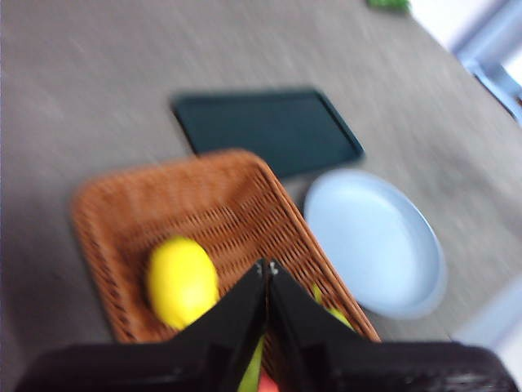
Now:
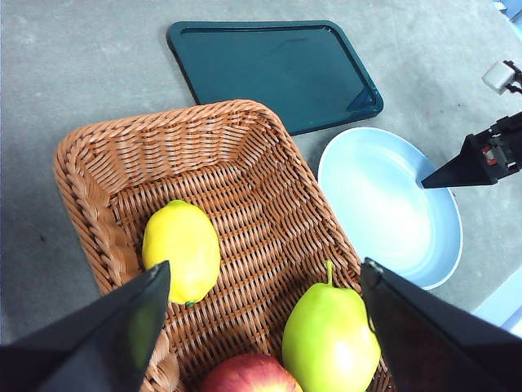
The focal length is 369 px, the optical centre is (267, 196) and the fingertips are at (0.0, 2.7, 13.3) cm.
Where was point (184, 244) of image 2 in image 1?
[185, 275]
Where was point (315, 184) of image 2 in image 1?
[301, 219]
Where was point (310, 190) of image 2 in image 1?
[297, 225]
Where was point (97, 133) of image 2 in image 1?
[111, 186]
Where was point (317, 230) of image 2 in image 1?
[305, 261]
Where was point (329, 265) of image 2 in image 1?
[315, 290]
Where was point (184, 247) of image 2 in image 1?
[185, 278]
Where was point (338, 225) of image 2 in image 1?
[323, 256]
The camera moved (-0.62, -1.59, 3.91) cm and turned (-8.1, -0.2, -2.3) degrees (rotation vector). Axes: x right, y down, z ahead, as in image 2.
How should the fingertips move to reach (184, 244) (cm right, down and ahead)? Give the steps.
Match in image 1: (185, 275)
Lens distortion: small
Without the rotation = (185, 275) rotated by (8.1, 0.2, 2.3) degrees = (186, 218)
Parallax in y = 218 − 244 = -26 px
Pixels from centre = 218 − 196 = 22 px
Depth = (focal length × move down − pixels from centre × move ahead) / parallax = (369 × (-1.59) − 22 × 3.91) / (-26) = (-586.71 − 86.02) / (-26) = -672.73 / (-26) = 25.9 cm
Right of the camera = (x − centre x) × depth / focal length = (184 − 267) × 25.9 / 369 = -5.8 cm
Down from the camera = (y − centre y) × depth / focal length = (244 − 196) × 25.9 / 369 = 3.4 cm
Offset = (right, down, depth) − fingertips = (-5.8, 3.4, 25.9) − (0.0, 2.7, 13.3) = (-5.8, 0.7, 12.6) cm
Is that point where the fingertips would close? no
